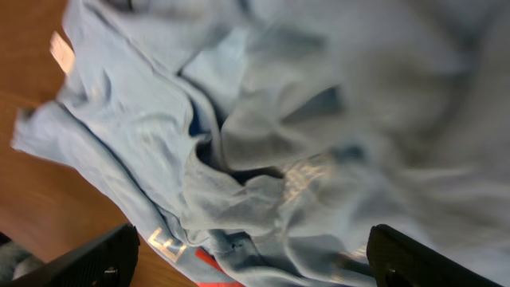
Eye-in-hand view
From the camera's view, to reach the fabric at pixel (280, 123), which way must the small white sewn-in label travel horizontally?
Right
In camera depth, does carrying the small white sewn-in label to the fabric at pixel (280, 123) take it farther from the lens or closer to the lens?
Closer
